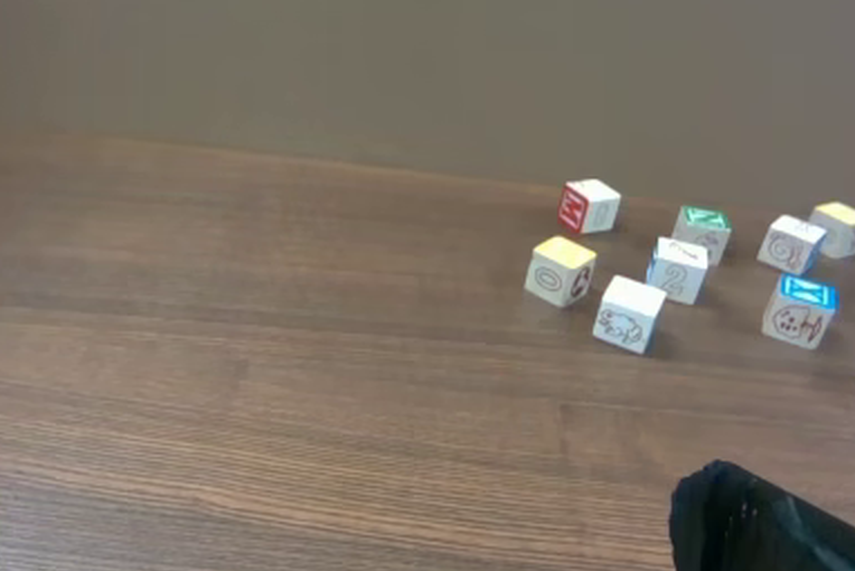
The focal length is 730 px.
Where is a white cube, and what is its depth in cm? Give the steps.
Location: (634, 301)
Endpoints: (617, 343), (639, 282)
Apparent span = √((639 - 617)² + (343 - 282)²) = 65 px
True span ≈ 3.8 cm
Depth = focal length · true span / apparent span = 730 · 3.8 / 65 = 42.7 cm
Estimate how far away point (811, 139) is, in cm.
57.6
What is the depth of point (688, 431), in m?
0.364
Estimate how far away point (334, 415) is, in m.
0.355
